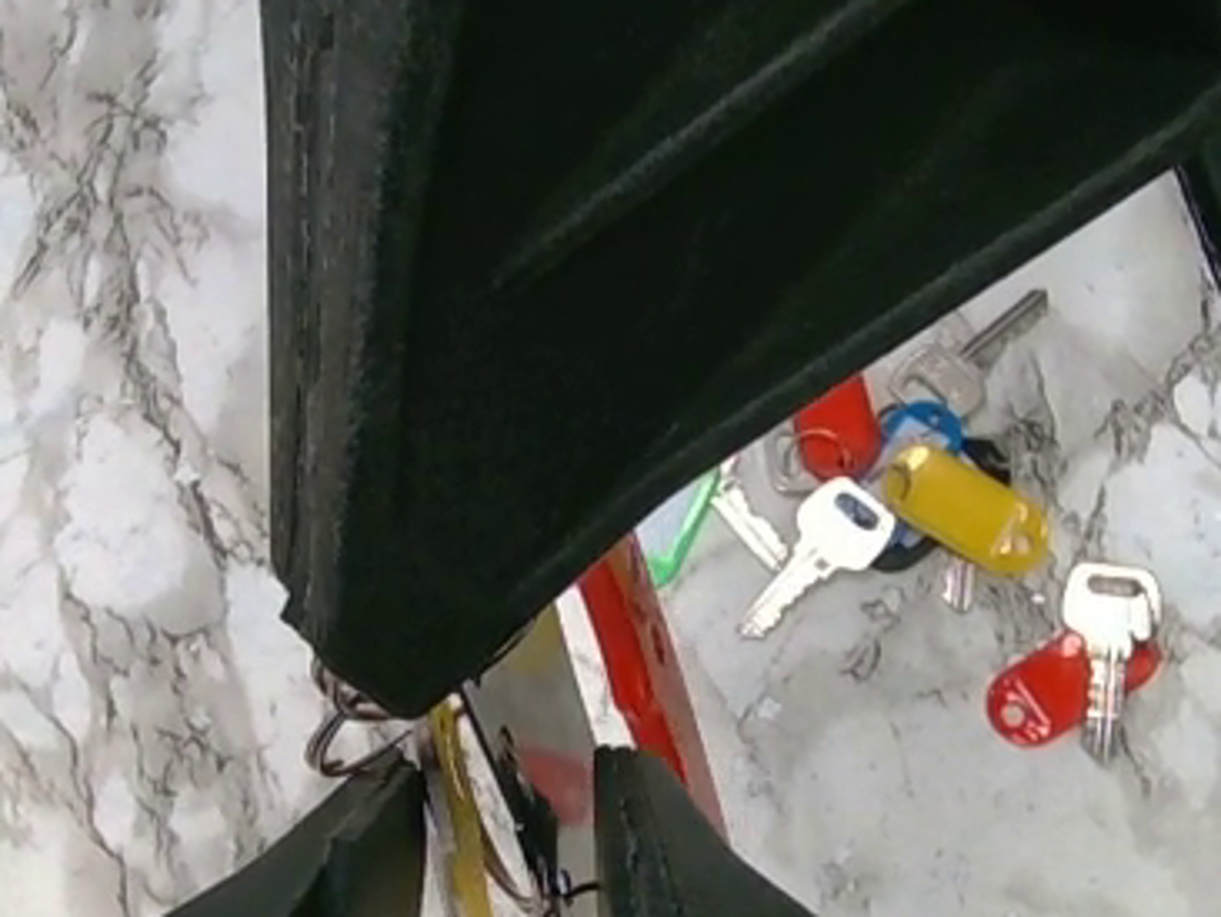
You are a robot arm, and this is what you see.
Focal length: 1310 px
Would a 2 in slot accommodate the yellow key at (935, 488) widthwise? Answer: yes
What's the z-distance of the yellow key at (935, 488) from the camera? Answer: About 0.356 m.
